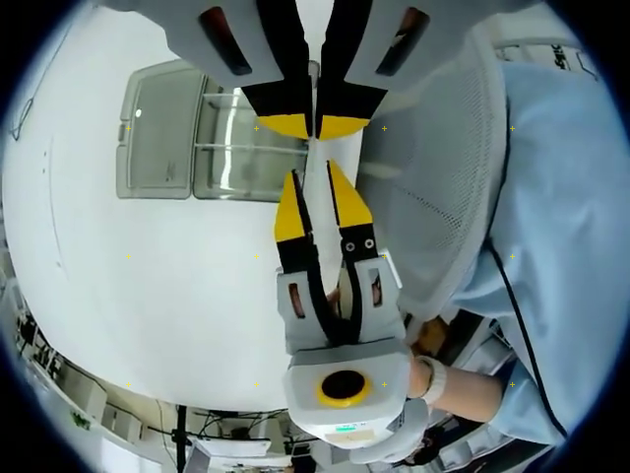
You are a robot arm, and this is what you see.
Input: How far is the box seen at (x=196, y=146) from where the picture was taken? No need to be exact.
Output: 7 in
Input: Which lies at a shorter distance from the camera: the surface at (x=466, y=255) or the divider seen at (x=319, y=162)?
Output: the surface at (x=466, y=255)
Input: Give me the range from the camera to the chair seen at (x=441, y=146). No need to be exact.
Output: 9 in
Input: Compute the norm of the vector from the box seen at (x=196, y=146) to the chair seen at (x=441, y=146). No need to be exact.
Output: 12 in
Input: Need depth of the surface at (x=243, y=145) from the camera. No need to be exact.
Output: 9 in
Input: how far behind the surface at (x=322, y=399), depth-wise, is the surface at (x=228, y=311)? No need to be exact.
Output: 8 in
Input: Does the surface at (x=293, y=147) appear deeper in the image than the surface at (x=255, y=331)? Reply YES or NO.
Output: NO
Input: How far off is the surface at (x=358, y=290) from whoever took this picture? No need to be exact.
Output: 5 in
